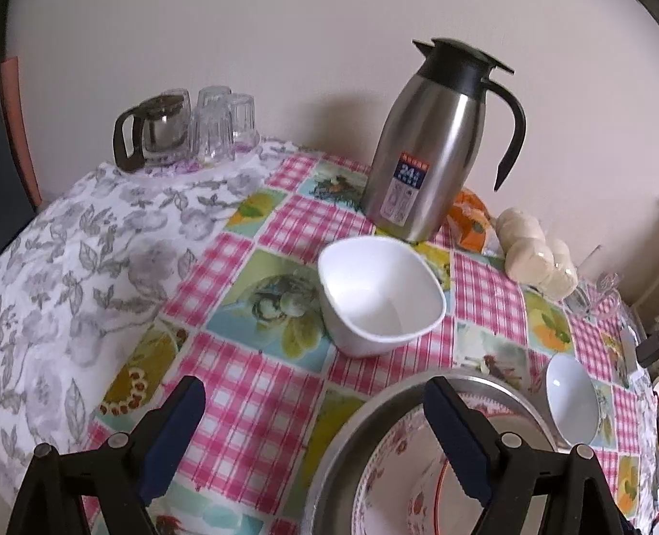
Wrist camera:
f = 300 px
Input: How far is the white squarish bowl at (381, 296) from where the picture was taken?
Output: 311 mm
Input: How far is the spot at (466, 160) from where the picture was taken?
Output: 325 mm
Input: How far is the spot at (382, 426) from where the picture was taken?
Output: 167 mm
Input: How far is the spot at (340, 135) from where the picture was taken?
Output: 528 mm
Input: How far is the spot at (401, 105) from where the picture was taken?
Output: 309 mm
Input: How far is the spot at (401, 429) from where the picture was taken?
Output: 171 mm
